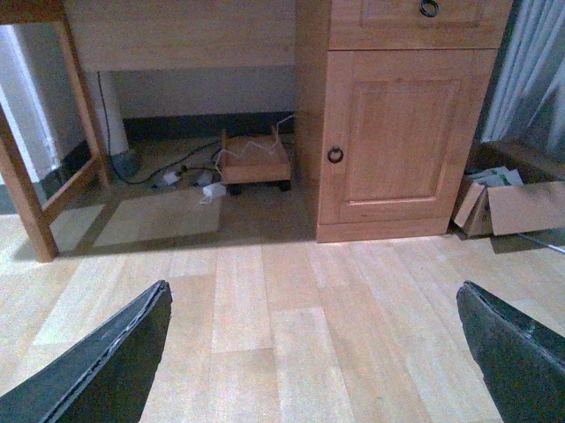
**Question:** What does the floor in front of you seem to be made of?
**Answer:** The floor seems to be made of light wood planks.

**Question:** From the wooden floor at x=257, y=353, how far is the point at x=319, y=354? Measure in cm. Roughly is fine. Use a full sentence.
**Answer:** The estimated distance from the point at x=319, y=354 to the wooden floor at x=257, y=353 is 13 centimetres.

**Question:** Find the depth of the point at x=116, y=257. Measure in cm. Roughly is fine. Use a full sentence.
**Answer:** Looking through the camera, the point at x=116, y=257 is about 101 centimetres away.

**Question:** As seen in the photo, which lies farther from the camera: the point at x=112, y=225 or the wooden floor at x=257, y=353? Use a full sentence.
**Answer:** As for the point at x=112, y=225 and the wooden floor at x=257, y=353, the farther away is the point at x=112, y=225.

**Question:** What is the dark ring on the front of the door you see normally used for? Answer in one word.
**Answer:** Opening

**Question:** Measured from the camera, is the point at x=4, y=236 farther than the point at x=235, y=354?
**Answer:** yes

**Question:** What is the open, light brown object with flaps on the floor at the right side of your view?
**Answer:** A cardboard box

